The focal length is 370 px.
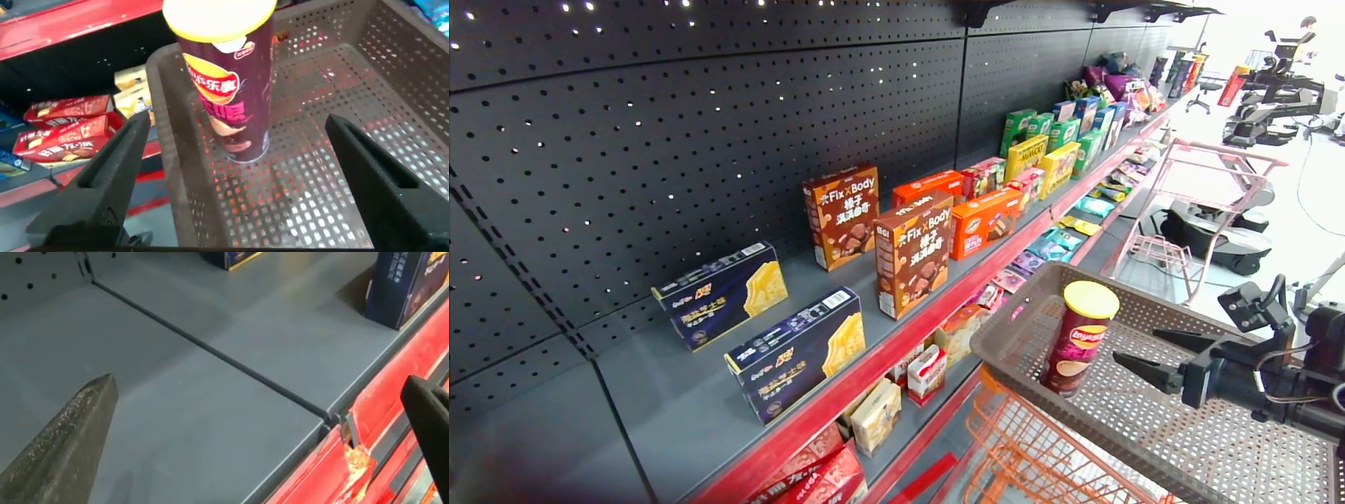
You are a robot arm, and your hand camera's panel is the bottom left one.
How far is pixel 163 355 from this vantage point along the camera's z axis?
29.4 cm

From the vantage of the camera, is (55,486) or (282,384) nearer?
(55,486)

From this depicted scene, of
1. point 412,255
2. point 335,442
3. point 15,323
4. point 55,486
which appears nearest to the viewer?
point 55,486

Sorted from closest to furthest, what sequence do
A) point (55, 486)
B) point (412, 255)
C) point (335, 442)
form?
point (55, 486), point (335, 442), point (412, 255)

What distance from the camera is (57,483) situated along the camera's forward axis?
0.268ft

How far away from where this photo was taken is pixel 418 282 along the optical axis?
0.279m

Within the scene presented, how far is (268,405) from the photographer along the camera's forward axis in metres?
0.251

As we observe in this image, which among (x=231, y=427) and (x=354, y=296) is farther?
(x=354, y=296)

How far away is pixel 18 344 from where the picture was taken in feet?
1.019

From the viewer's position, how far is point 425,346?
30.9 centimetres

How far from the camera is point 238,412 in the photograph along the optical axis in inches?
9.73

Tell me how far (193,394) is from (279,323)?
0.105 metres

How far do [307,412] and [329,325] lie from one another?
0.103 m

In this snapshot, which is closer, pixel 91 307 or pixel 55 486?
pixel 55 486

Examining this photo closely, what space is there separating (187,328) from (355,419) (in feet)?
0.519

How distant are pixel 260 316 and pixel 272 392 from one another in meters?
0.092

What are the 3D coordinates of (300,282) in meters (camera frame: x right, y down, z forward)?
(0.075, -0.093, 0.367)

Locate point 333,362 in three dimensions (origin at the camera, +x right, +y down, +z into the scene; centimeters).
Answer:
(8.4, -1.2, 27.9)

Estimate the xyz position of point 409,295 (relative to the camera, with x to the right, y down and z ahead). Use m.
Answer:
(0.141, -0.063, 0.282)

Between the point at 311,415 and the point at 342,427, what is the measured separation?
0.021 metres

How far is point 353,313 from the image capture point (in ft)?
1.066

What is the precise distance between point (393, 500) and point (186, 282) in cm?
94.5

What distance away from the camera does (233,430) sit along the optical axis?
0.774 feet
